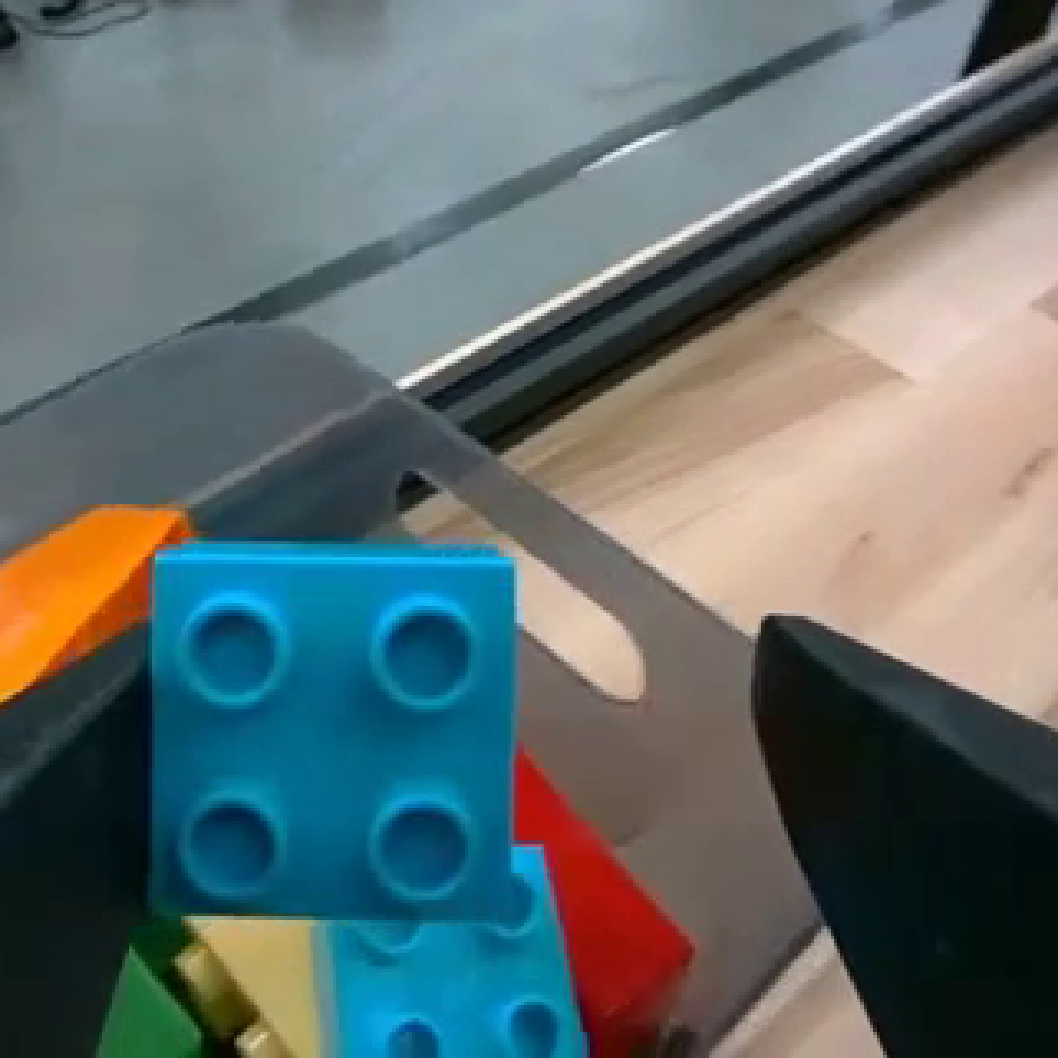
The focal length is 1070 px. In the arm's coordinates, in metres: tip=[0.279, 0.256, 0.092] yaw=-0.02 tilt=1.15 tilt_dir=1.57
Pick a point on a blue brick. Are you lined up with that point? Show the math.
Blue brick: pixel (337, 720)
Spot straight below the gripper: (474, 663)
Offset right in the picture ≈ -0.013 m
Offset up in the picture ≈ -0.014 m
Picture right, in the arm's axes = (cos(yaw), sin(yaw)) = (cos(-0.02), sin(-0.02)) = (1.000, -0.020)
Picture up, in the arm's axes = (-sin(yaw), cos(yaw)) = (0.020, 1.000)
Move = offset right * picture right + offset up * picture up = -0.013 * (1.000, -0.020) + (-0.014) * (0.020, 1.000) = (-0.013, -0.014) m
Goal = tip + move = (0.279, 0.256) + (-0.013, -0.014) = (0.266, 0.242) m
Distance to move = sqrt((-0.013)^2 + (-0.014)^2) = 0.019 m
Lined up (within 0.02 m)? 0.019 < 0.02, so yes
